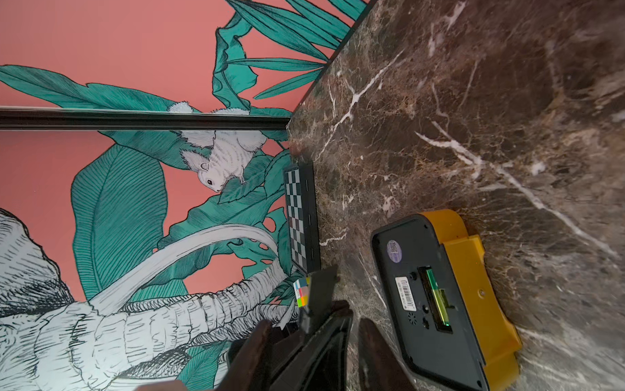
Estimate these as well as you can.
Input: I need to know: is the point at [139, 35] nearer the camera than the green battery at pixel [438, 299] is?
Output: No.
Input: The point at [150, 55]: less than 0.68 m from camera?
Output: Yes.
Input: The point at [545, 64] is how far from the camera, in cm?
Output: Roughly 15.5 cm.
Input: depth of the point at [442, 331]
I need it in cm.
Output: The camera is 20.6 cm from the point at [442, 331].
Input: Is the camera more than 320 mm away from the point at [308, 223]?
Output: Yes.
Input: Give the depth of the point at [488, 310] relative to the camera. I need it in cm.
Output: Maybe 18.4 cm.
